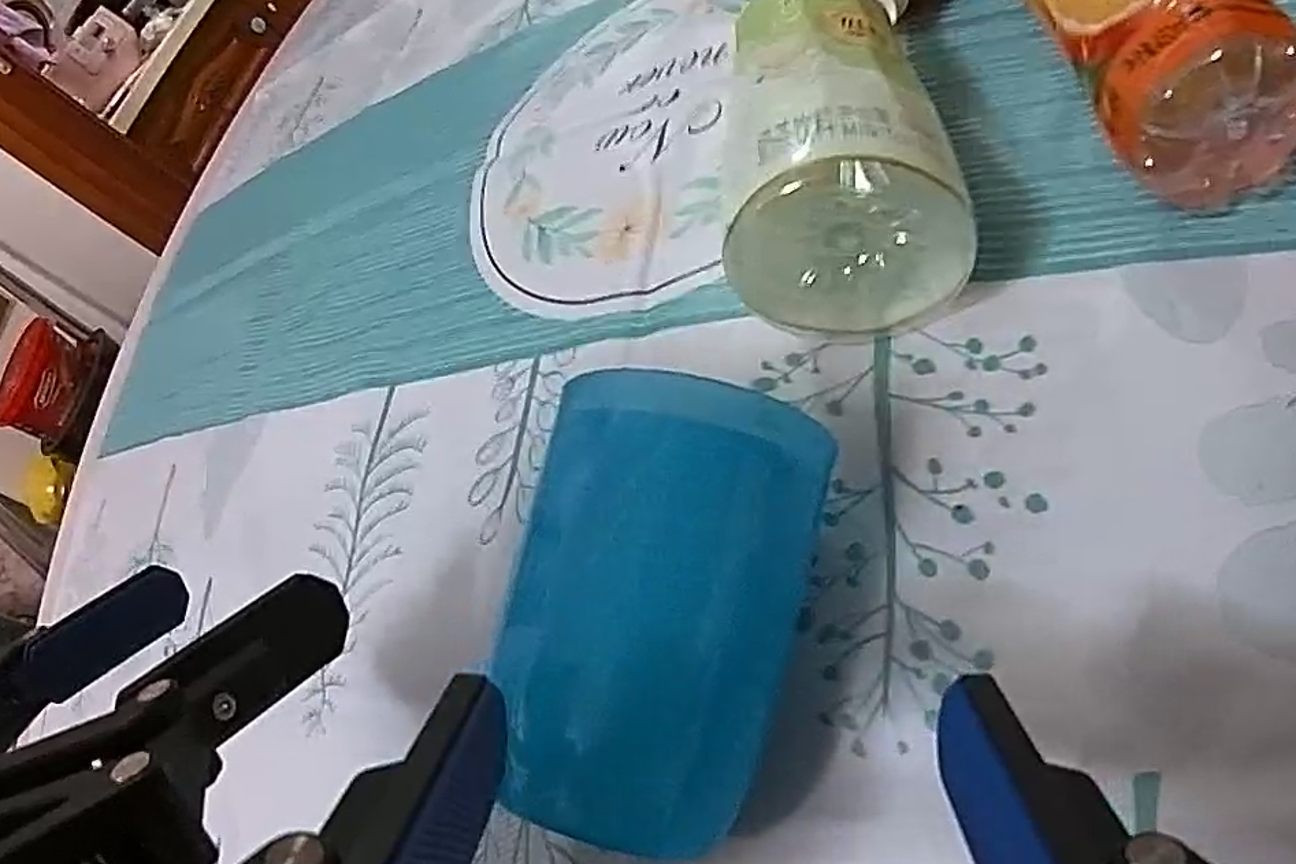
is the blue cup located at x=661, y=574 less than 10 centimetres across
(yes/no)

Yes.

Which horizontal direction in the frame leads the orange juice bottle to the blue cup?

Left.

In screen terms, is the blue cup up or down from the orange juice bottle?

Down.

